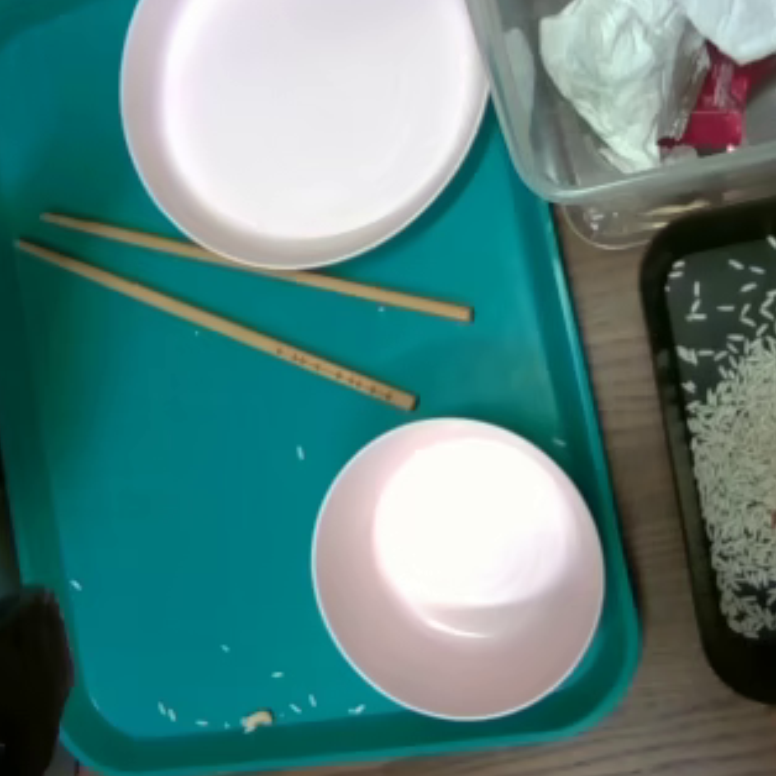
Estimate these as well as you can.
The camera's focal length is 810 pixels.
The teal tray at 161,426, when compared with the pink bowl at 458,552 in the photo, sits on the left.
If the robot picked up the pink bowl at 458,552, it would carry it to the plate at 302,80 by moving it to the left in the frame.
Considering only the image's vertical axis, the way the plate at 302,80 lies from the pink bowl at 458,552 is up.
